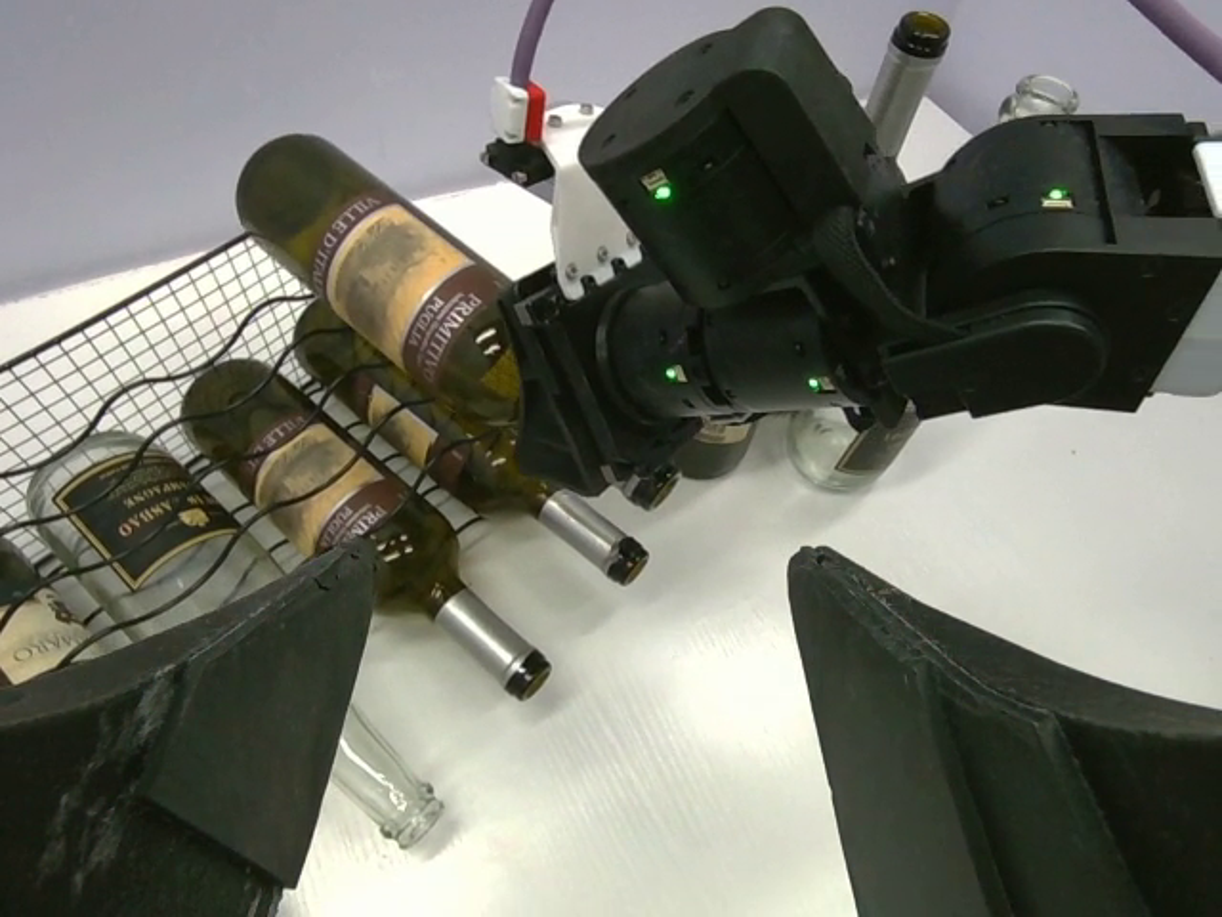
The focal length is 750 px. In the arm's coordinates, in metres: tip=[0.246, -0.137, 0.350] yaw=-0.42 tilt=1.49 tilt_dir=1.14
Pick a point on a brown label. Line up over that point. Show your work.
Brown label: pixel (142, 514)
Going straight down, the gripper lands at: (543, 838)
Gap right in the picture ≈ -0.231 m
Gap up in the picture ≈ 0.144 m
Picture right, in the arm's axes = (cos(yaw), sin(yaw)) = (cos(-0.42), sin(-0.42)) = (0.913, -0.408)
Picture up, in the arm's axes = (-sin(yaw), cos(yaw)) = (0.408, 0.913)
Move = gap right × picture right + gap up × picture up = -0.231 × (0.913, -0.408) + 0.144 × (0.408, 0.913) = (-0.152, 0.226) m
Target = tip + move = (0.246, -0.137) + (-0.152, 0.226) = (0.094, 0.089) m
Length of the move = √((-0.152)² + 0.226²) = 0.272 m
Lined up to begin with (within 0.02 m)? 0.272 ≥ 0.02, so no
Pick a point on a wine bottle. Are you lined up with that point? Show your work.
Wine bottle: pixel (392, 272)
Going straight down, the gripper lands at: (543, 838)
Gap right in the picture ≈ -0.094 m
Gap up in the picture ≈ 0.230 m
Picture right, in the arm's axes = (cos(yaw), sin(yaw)) = (cos(-0.42), sin(-0.42)) = (0.913, -0.408)
Picture up, in the arm's axes = (-sin(yaw), cos(yaw)) = (0.408, 0.913)
Move = gap right × picture right + gap up × picture up = -0.094 × (0.913, -0.408) + 0.230 × (0.408, 0.913) = (0.008, 0.248) m
Target = tip + move = (0.246, -0.137) + (0.008, 0.248) = (0.254, 0.111) m
Length of the move = √(0.008² + 0.248²) = 0.248 m
Lined up (within 0.02 m)? 0.248 ≥ 0.02, so no
